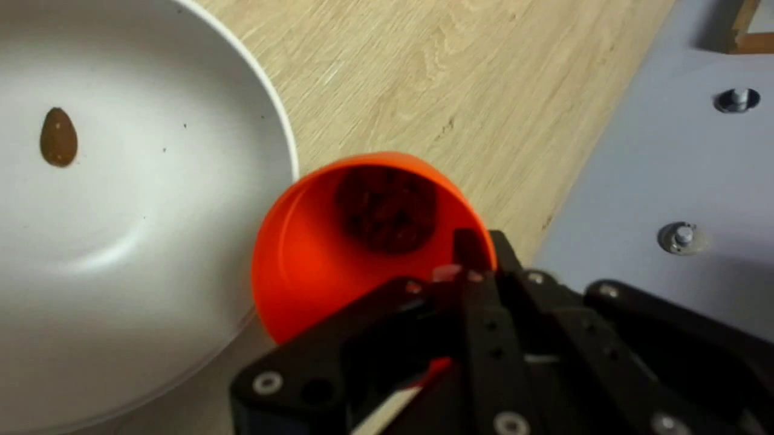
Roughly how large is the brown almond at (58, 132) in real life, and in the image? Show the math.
Actual span ≈ 2.5 cm
Endpoints: (58, 107), (58, 166)
Span in pixels = 166 - 107 = 59 px
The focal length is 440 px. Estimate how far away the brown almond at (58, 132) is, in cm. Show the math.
Depth = focal length · actual span / span in pixels = 440 · 2.5 / 59 = 18.6 cm
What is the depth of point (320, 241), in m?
0.203
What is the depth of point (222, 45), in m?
0.164
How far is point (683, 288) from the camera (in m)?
0.558
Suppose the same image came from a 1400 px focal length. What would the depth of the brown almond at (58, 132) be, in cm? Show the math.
Depth = focal length · actual span / span in pixels = 1400 · 2.5 / 59 = 59.3 cm
